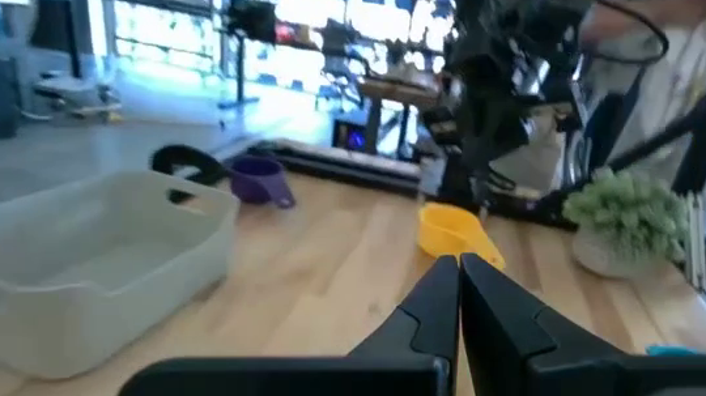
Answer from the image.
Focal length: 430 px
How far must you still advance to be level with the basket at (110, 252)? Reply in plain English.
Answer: Around 280 mm to go.
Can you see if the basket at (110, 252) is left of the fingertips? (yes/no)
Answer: Yes.
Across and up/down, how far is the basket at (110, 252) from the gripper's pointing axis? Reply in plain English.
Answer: Move 320 mm to the left and 139 mm down.
